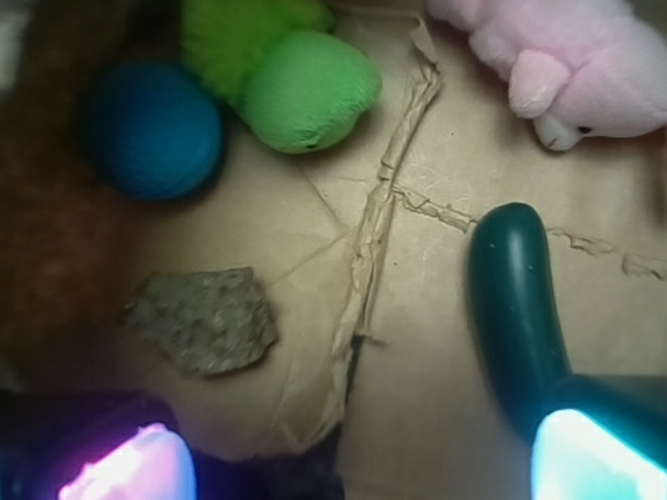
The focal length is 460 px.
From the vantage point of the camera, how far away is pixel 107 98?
0.125 meters

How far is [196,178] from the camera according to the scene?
136 mm

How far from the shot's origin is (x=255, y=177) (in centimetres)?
15.2

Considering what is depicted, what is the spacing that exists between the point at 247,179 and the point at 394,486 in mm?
110

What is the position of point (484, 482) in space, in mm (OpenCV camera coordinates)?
(48, 74, 142)

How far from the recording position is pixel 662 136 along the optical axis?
0.141 metres

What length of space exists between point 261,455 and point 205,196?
0.086 m

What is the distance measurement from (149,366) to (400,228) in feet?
0.308

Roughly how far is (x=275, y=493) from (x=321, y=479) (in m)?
0.015

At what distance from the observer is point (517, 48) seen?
0.122 metres

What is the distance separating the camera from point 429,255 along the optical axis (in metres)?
0.146

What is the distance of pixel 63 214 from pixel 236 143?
5.9 centimetres

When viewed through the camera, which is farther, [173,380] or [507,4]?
[173,380]

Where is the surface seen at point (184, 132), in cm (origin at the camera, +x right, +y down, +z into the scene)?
(-4.2, -3.3, 13.0)

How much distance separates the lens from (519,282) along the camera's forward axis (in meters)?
0.124

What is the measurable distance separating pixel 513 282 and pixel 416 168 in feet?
0.156

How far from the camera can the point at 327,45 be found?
0.126m

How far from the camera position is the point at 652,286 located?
140 mm

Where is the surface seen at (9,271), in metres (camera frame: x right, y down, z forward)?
(-0.093, 0.006, 0.130)
